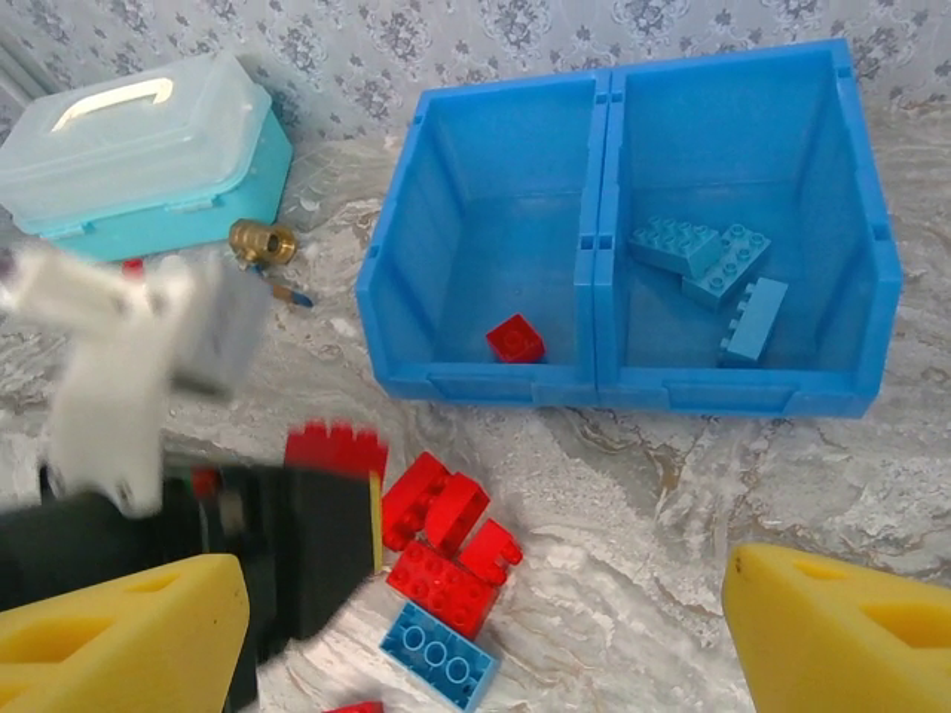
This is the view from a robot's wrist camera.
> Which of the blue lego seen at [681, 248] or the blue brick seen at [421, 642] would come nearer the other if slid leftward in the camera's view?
the blue lego
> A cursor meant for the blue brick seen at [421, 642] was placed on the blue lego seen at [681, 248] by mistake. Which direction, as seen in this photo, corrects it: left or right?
left
